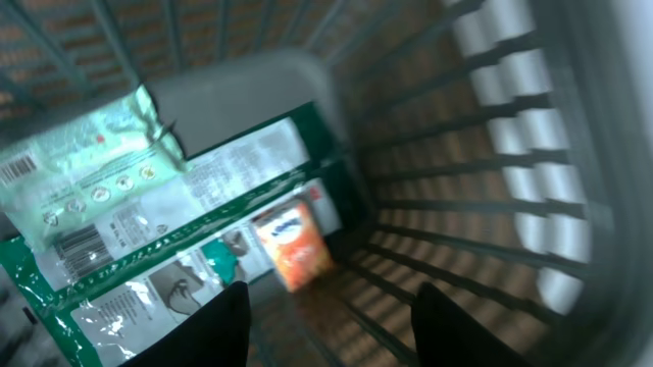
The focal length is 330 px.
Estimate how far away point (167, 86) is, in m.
0.301
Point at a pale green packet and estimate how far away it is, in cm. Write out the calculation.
Location: (87, 164)
Edges: (62, 126), (108, 209)
Size in the image = √((108 − 62)² + (209 − 126)²) = 95 px
Physical size ≈ 7.5 cm
Depth = focal length × physical size / size in the image = 330 × 7.5 / 95 = 26.1 cm
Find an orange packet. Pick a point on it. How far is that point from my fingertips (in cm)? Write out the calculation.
Where the fingertips would meet: pixel (325, 301), depth ≈ 9.5 cm
Orange packet: pixel (287, 227), depth ≈ 30.8 cm
Forward = object depth − fingertip depth = 30.8 − 9.5 = 21.3 cm
Right of the fingertips ≈ -3.8 cm
Down from the fingertips ≈ 0.7 cm
Total distance = √(forward² + right² + down²) = √(21.3² + (-3.8)² + 0.7²) = 21.6 cm
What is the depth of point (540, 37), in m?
0.181
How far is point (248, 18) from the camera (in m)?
0.261
